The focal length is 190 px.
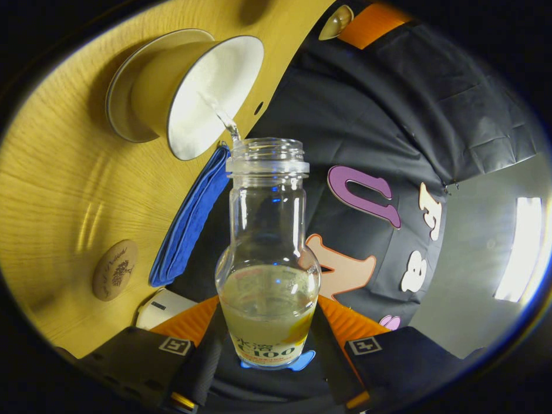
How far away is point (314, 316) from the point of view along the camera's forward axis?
10.7 cm

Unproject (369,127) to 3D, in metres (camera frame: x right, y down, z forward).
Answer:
(0.447, -0.436, 0.740)

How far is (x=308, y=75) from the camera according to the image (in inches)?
25.15

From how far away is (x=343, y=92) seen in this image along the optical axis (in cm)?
66.5

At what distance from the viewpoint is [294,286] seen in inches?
3.42

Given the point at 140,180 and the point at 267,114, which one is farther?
the point at 267,114

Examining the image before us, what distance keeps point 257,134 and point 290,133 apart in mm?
128

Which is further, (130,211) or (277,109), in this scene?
(277,109)

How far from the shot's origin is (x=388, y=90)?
0.541m

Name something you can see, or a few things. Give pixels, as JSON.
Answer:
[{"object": "water bottle", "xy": [268, 256]}]

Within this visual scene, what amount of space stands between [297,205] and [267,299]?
5.6cm

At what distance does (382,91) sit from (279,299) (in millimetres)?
937

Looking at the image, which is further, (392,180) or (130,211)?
(392,180)

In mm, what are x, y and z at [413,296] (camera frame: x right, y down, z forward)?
(777, 554, 717)

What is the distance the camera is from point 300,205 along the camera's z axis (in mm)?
93

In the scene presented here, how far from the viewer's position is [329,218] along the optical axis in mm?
620

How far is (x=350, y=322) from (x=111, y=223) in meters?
0.221

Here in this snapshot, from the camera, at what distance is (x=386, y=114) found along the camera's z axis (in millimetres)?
701
